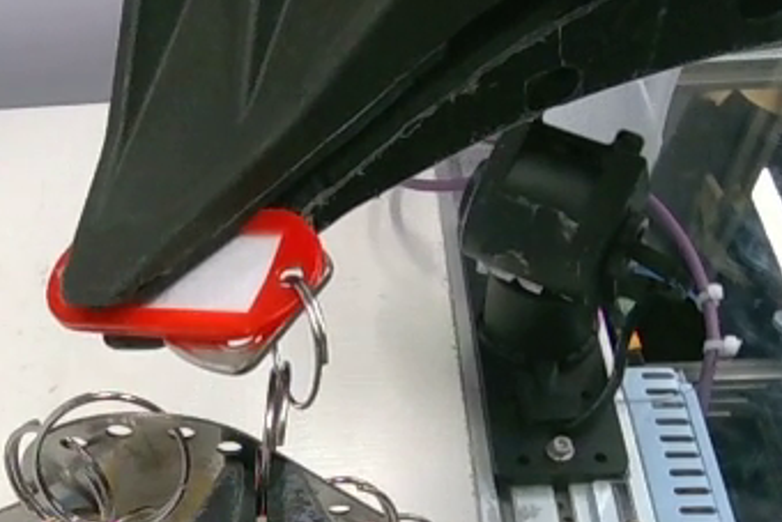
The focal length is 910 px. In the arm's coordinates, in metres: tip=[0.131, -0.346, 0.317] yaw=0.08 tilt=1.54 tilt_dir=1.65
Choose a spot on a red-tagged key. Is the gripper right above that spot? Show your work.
Red-tagged key: at (238, 300)
Going straight down, the gripper lands at: (268, 481)
Offset right in the picture ≈ -0.001 m
Offset up in the picture ≈ 0.009 m
Picture right, in the arm's axes = (cos(yaw), sin(yaw)) = (cos(0.08), sin(0.08)) = (0.997, 0.080)
Picture up, in the arm's axes = (-sin(yaw), cos(yaw)) = (-0.080, 0.997)
Move = offset right * picture right + offset up * picture up = -0.001 * (0.997, 0.080) + 0.009 * (-0.080, 0.997) = (-0.002, 0.009) m
Target = tip + move = (0.131, -0.346) + (-0.002, 0.009) = (0.129, -0.337) m
Distance to move = sqrt((-0.002)^2 + 0.009^2) = 0.009 m
Lined up (within 0.02 m)? 0.009 < 0.02, so yes
